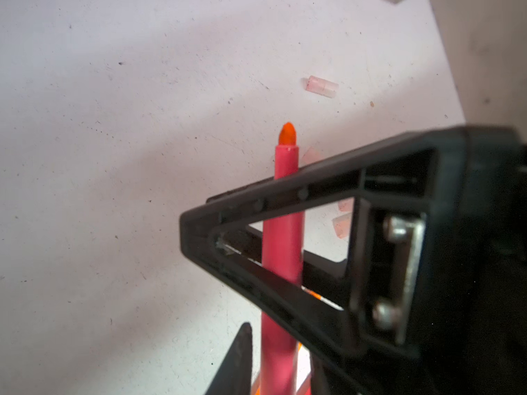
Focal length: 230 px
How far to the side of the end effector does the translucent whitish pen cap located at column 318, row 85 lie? 1.9 inches to the right
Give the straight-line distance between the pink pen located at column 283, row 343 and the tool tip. 0.4 inches
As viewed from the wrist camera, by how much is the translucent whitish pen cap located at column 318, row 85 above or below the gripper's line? 3.2 inches up
